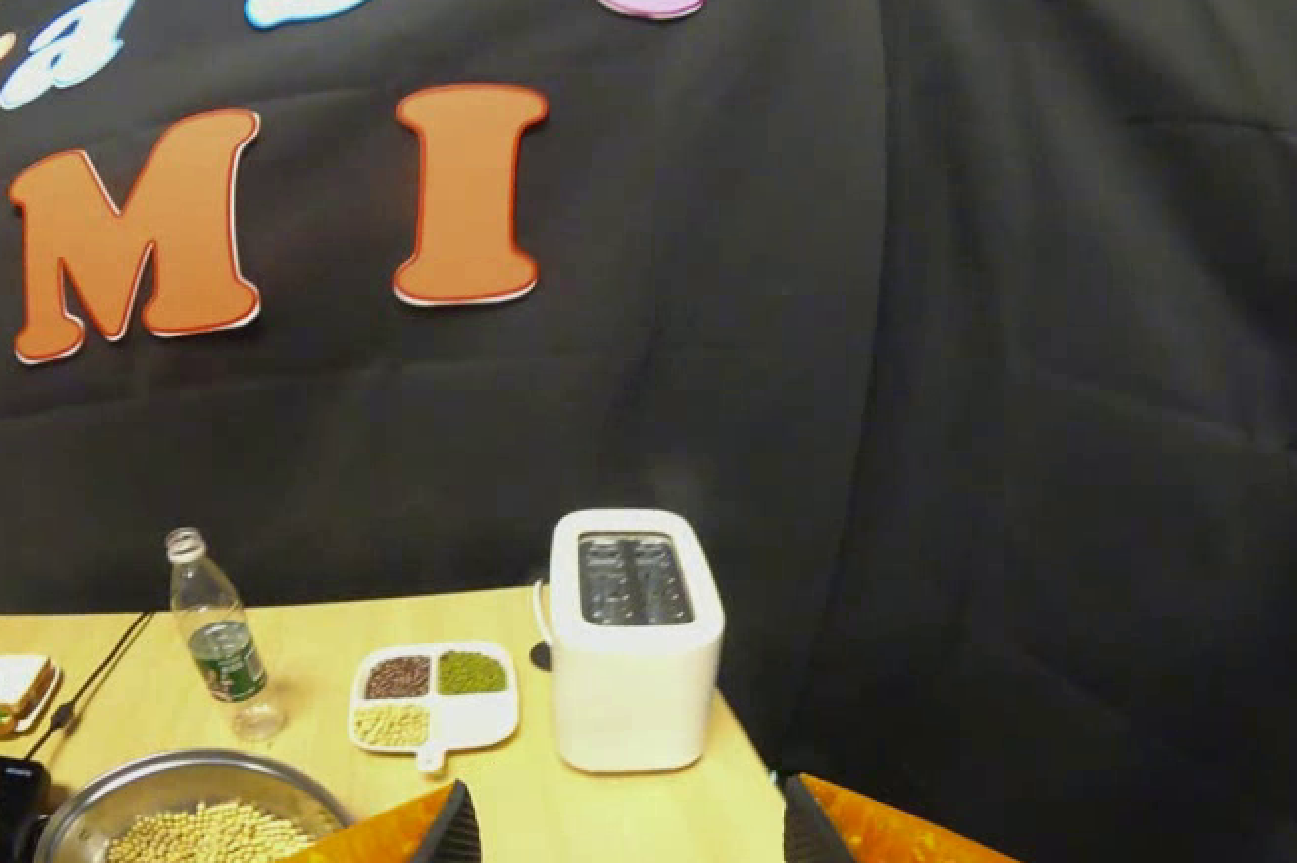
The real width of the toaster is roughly 11.7 cm.
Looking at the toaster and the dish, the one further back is the dish.
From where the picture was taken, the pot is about 31.8 cm away.
